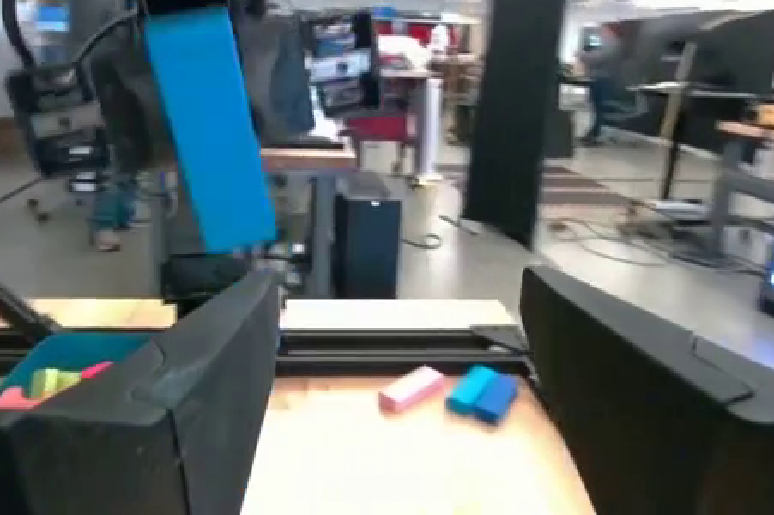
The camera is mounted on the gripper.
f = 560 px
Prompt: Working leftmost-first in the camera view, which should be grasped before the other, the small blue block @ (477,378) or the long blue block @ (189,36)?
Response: the long blue block

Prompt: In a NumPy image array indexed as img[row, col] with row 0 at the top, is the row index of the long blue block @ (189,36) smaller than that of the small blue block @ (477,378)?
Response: yes

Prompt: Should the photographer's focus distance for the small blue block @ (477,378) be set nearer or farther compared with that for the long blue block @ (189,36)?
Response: farther

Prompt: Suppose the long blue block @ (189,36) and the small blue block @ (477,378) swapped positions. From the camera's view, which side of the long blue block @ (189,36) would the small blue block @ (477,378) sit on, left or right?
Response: left

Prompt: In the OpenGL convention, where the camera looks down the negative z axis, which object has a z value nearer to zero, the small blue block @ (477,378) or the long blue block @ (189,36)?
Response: the long blue block

